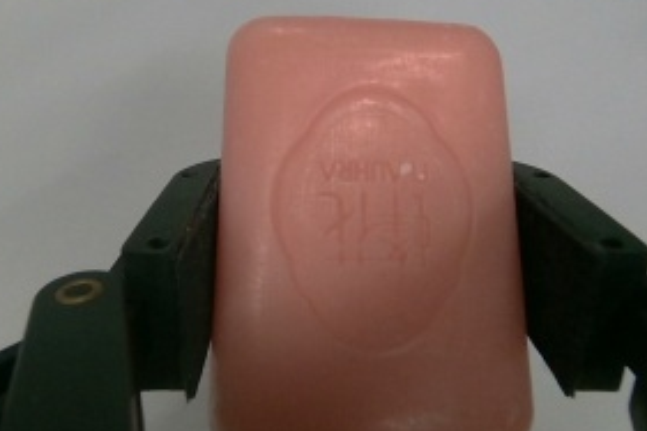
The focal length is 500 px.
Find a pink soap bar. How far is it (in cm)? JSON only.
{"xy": [369, 346], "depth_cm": 7.1}
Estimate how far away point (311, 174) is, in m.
0.075
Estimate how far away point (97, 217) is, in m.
0.147
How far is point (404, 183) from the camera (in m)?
0.075
